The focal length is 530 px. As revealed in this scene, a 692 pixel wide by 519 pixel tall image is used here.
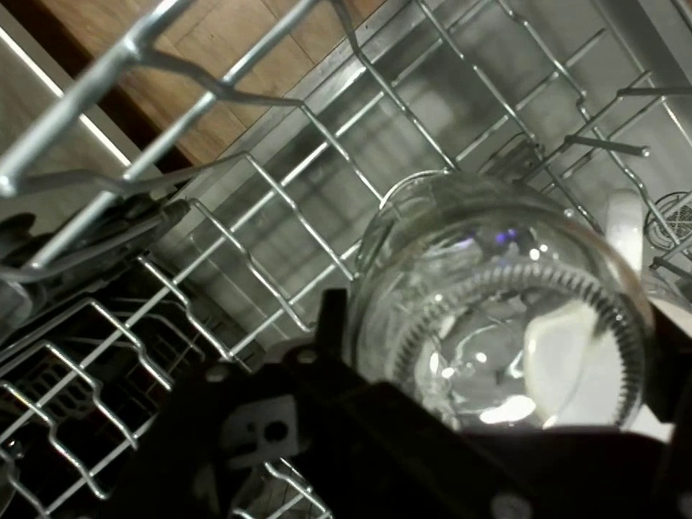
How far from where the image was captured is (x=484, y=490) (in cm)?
7.0

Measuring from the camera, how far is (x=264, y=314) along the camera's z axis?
75.1 cm

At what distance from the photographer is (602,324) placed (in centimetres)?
13.7

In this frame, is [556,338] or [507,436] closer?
[507,436]

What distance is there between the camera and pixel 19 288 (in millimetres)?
164

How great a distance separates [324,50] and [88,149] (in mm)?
380

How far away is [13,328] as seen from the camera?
0.556 ft

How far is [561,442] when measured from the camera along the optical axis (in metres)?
0.090

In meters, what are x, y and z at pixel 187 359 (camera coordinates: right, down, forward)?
(-0.186, 0.118, 0.640)

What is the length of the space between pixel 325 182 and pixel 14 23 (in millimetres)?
459

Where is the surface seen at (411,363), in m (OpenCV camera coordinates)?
(0.018, 0.028, 0.142)

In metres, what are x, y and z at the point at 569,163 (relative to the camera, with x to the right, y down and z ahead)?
(0.131, -0.056, 0.302)

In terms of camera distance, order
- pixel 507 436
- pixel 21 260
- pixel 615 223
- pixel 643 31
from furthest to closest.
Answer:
pixel 643 31
pixel 615 223
pixel 21 260
pixel 507 436

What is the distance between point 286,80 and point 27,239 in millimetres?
727

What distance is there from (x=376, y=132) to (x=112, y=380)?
0.427 m

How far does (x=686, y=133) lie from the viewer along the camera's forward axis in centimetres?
61.7

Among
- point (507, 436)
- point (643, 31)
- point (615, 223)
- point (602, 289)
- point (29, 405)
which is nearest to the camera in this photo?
point (507, 436)

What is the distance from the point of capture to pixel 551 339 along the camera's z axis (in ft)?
0.473

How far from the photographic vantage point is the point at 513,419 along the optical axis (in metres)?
0.151

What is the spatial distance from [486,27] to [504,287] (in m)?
0.562

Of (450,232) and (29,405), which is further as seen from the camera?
(29,405)

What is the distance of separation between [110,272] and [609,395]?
0.226 meters

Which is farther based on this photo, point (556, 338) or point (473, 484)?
point (556, 338)
